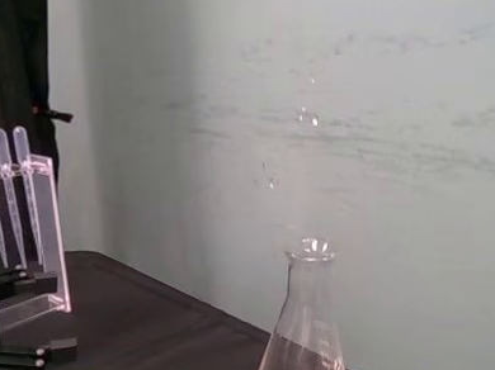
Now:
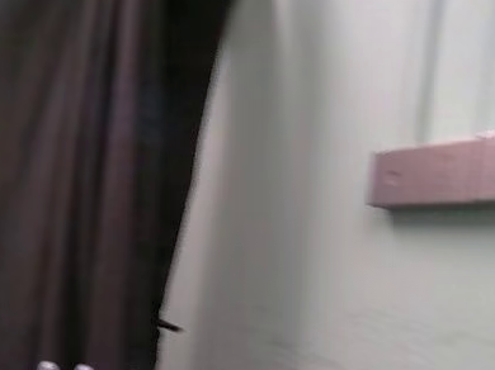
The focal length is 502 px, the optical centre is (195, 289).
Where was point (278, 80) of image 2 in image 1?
out of view
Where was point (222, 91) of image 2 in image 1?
out of view
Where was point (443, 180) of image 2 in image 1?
out of view
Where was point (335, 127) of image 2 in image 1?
out of view
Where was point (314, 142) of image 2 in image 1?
out of view
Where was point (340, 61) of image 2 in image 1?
out of view
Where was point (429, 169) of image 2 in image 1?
out of view
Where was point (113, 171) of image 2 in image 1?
out of view
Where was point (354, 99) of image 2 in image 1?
out of view
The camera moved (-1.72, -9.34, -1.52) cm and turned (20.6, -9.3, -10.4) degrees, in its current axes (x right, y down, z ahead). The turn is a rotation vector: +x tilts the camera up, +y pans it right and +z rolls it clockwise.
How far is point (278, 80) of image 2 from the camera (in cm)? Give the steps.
Same point in image 1: out of view, so can't triangulate
Depth by eye ≈ 103.0 cm
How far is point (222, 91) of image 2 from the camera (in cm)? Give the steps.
Same point in image 1: out of view, so can't triangulate
Depth by eye ≈ 119.2 cm
